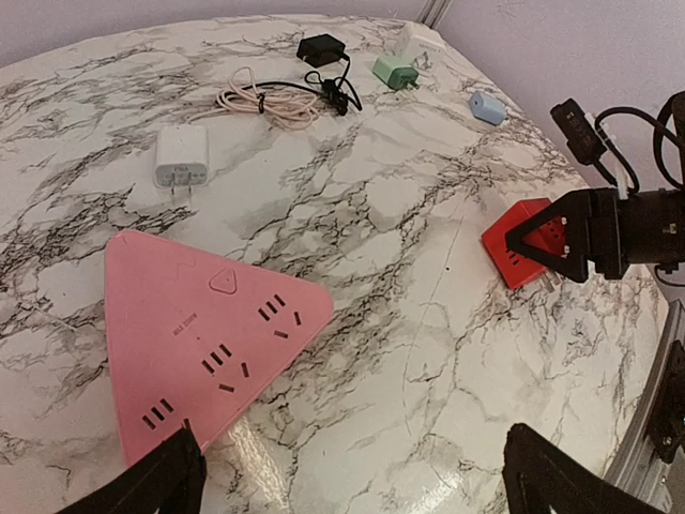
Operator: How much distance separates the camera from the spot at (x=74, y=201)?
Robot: I'd estimate 21.5 centimeters.
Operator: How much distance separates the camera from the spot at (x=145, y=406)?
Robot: I'd estimate 14.5 centimeters.
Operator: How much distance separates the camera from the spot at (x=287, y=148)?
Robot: I'd estimate 30.6 centimeters.
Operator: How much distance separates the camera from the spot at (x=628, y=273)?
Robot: I'd estimate 41.6 centimeters.
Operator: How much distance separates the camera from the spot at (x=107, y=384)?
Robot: I'd estimate 17.1 centimeters.
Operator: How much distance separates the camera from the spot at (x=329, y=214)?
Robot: I'd estimate 28.4 centimeters.
